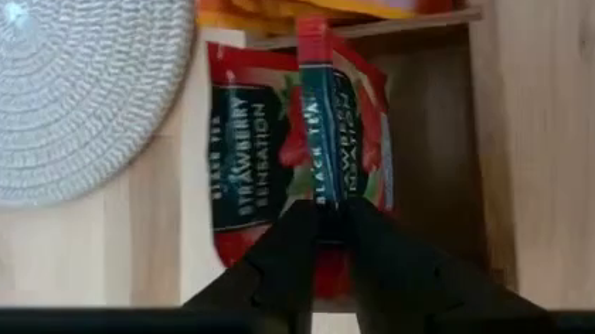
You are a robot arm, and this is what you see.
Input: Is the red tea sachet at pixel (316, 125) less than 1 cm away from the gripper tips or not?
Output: No.
